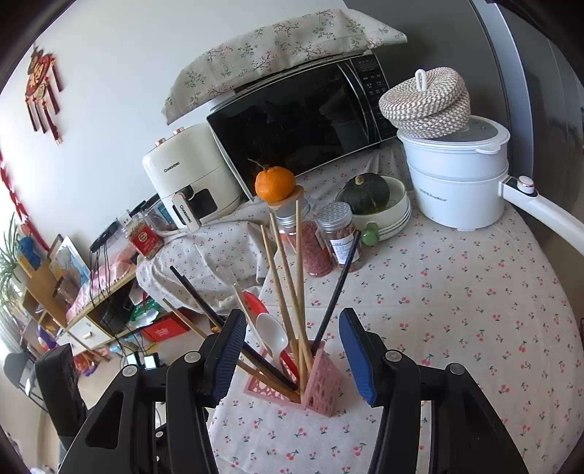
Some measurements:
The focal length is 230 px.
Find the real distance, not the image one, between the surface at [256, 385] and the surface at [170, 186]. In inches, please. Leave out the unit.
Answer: 22
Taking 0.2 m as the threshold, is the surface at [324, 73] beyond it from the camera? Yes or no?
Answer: yes
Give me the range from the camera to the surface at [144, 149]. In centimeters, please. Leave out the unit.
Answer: 68
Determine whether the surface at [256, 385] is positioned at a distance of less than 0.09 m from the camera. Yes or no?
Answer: no
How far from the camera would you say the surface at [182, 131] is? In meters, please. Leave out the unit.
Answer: 0.48
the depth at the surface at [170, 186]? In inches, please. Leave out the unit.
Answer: 21
